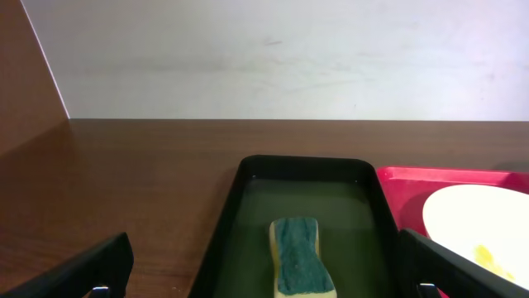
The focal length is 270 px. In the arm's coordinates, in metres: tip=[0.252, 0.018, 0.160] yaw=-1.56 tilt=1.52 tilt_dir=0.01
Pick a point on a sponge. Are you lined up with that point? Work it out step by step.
Sponge: pixel (299, 257)
Where the gripper would land, going straight down: below the picture
Offset right in the picture ≈ 0.029 m
Offset up in the picture ≈ 0.109 m
Picture right, in the arm's axes = (cos(yaw), sin(yaw)) = (cos(-1.56), sin(-1.56)) = (0.011, -1.000)
Picture up, in the arm's axes = (-sin(yaw), cos(yaw)) = (1.000, 0.011)
Move = offset right * picture right + offset up * picture up = 0.029 * (0.011, -1.000) + 0.109 * (1.000, 0.011) = (0.109, -0.028) m
New position = tip + move = (0.252, 0.018) + (0.109, -0.028) = (0.361, -0.010) m
Length of the move = sqrt(0.109^2 + (-0.028)^2) = 0.113 m
Lined up (within 0.02 m)? 0.113 >= 0.02, so no
